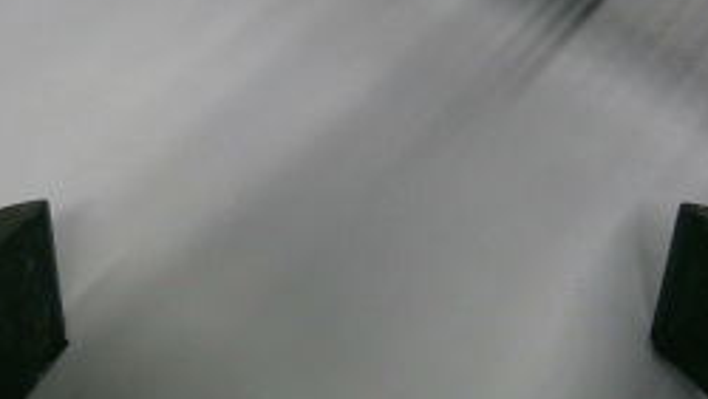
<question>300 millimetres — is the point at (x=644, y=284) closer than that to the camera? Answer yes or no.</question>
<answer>Yes</answer>
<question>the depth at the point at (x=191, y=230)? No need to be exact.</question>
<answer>It's 135 millimetres away.</answer>
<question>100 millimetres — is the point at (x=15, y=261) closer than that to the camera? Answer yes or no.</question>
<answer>Yes</answer>
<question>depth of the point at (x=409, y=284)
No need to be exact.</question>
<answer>The point at (x=409, y=284) sits about 136 millimetres away.</answer>
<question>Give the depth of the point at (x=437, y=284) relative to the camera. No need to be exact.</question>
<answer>137 millimetres from the camera.</answer>
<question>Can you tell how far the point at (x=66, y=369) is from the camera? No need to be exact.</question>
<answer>Looks like 116 millimetres.</answer>
